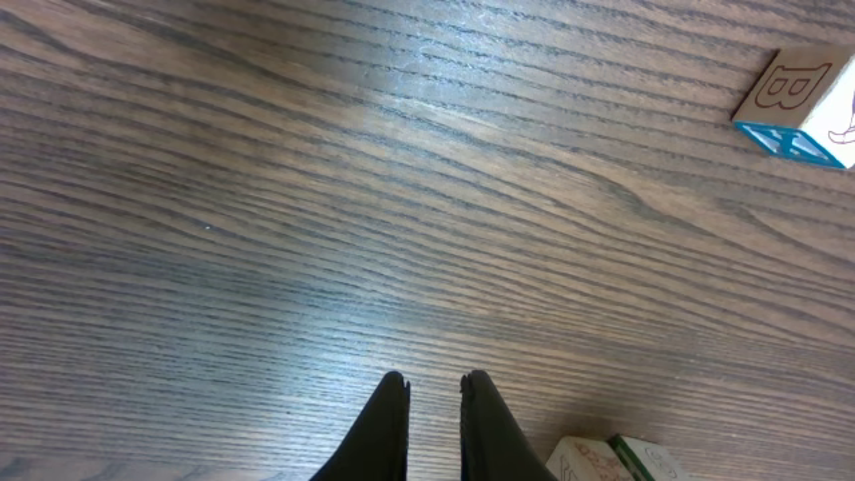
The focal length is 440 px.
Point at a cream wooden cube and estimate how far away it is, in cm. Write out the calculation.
Pixel: (794, 115)
Edge pixels: (794, 48), (794, 159)
Apparent span = 159 − 48 = 111 px
Physical span ≈ 4.0 cm
Distance = focal length × physical span / apparent span = 440 × 4.0 / 111 = 15.9 cm
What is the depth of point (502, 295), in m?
0.176
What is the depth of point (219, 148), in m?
0.137
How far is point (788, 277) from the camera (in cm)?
20.4
